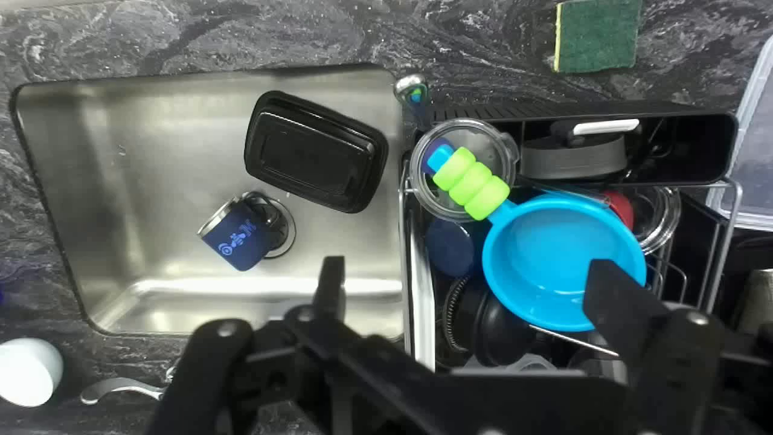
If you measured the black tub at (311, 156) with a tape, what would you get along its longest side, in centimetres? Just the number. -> 21.4
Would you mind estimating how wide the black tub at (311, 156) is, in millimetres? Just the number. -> 145
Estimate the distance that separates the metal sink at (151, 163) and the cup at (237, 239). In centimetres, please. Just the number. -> 20.6
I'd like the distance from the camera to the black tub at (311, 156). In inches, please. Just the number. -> 26.5
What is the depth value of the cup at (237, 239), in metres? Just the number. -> 0.709
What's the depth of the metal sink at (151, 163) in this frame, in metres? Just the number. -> 0.748
